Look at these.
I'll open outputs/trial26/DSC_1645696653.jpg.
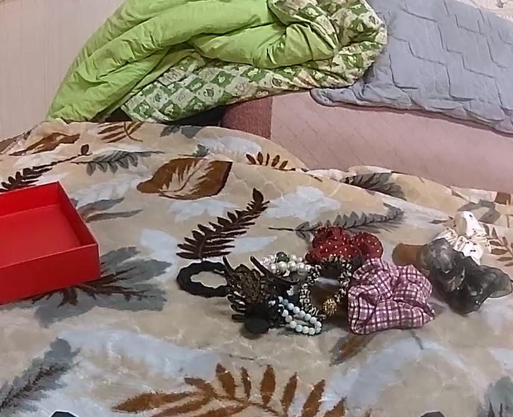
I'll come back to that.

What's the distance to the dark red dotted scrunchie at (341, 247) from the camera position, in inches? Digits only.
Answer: 15.3
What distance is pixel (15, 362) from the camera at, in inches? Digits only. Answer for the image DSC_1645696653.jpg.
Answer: 8.5
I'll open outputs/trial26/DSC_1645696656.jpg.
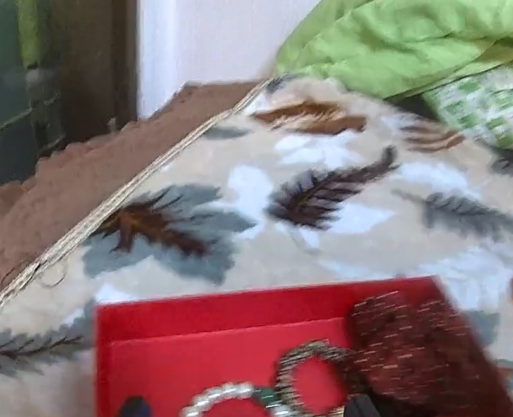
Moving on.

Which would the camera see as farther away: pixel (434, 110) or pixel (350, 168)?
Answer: pixel (434, 110)
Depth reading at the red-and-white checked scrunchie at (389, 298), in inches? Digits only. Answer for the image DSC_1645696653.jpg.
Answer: 12.1
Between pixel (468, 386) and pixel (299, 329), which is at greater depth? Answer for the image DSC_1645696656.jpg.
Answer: pixel (299, 329)
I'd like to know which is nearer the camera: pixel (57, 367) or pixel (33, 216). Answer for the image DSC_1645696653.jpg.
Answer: pixel (57, 367)
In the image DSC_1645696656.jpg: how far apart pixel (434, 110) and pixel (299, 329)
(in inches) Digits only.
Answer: 16.9
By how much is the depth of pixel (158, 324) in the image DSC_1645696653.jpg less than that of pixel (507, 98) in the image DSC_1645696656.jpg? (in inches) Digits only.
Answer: 7.5
